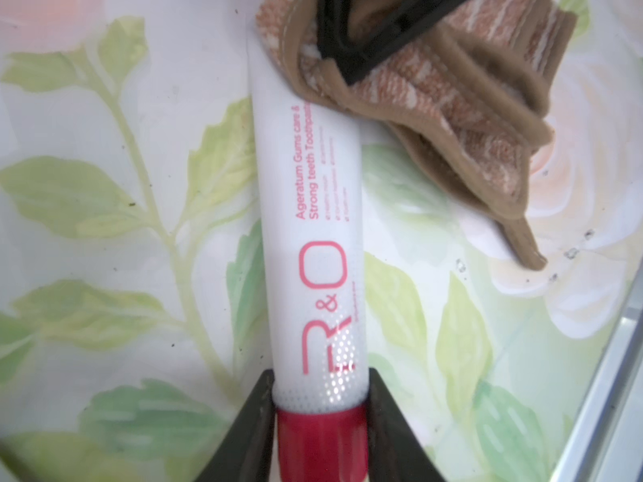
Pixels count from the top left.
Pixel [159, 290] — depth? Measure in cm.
9.6 cm.
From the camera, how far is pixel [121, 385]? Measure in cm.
9.2 cm.
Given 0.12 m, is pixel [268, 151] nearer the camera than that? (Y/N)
Y.
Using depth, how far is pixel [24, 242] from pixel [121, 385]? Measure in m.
0.056 m.
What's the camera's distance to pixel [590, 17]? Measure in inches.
5.7 in.
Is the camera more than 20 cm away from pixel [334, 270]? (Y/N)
N.
